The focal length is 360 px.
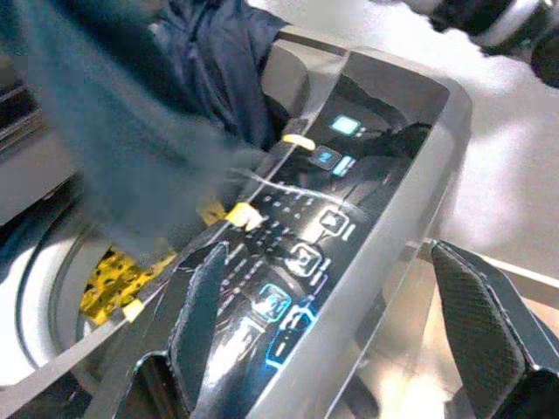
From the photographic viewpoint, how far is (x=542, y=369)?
0.07 metres

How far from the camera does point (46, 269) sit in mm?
410

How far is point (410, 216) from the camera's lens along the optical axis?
0.764 feet

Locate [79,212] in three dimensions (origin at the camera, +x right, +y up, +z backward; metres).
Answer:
(-0.260, -0.006, -0.456)

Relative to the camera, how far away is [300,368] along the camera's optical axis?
0.601 ft

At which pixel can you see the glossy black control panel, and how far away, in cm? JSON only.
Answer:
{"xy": [306, 253], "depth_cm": 21.4}

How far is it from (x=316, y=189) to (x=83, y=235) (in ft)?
1.17

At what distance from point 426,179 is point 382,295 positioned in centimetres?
9.1

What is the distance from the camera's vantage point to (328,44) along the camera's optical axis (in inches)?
14.44

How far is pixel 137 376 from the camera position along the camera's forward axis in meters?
0.06

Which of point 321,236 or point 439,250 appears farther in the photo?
point 321,236

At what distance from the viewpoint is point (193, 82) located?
1.448ft

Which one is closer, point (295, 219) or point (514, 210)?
point (295, 219)

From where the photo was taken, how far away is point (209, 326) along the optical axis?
3.58 inches

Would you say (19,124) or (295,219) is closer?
(295,219)

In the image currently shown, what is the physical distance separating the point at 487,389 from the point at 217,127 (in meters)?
0.42

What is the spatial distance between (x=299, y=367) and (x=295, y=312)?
2.8 cm

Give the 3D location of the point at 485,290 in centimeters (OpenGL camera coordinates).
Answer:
(4.7, -1.9, -8.1)
